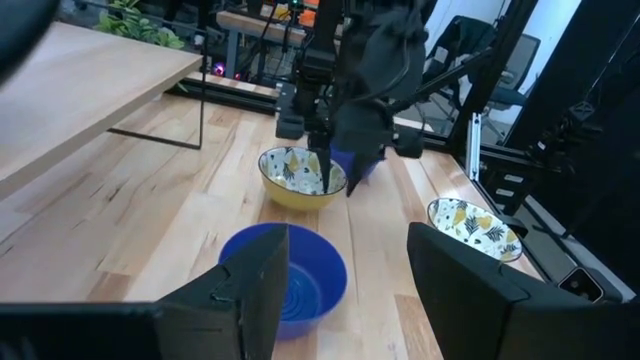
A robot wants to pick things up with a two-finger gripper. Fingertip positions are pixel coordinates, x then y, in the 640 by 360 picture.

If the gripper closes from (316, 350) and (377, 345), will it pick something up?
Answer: No

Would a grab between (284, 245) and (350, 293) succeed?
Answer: Yes

